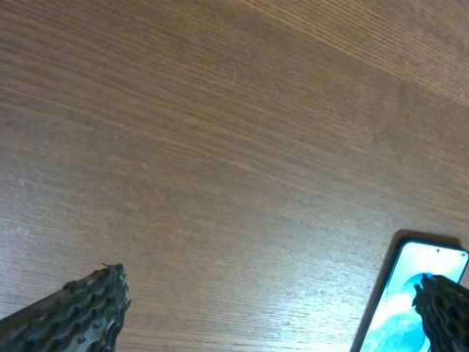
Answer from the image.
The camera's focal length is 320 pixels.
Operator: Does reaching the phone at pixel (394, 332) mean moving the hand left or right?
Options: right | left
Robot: right
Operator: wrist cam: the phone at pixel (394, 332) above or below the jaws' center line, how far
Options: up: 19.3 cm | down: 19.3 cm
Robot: down: 19.3 cm
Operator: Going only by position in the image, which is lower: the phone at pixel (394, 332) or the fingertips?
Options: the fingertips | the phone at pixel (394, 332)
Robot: the phone at pixel (394, 332)
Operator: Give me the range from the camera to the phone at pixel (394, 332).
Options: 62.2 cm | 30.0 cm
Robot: 30.0 cm
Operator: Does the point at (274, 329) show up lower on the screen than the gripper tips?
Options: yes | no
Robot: yes
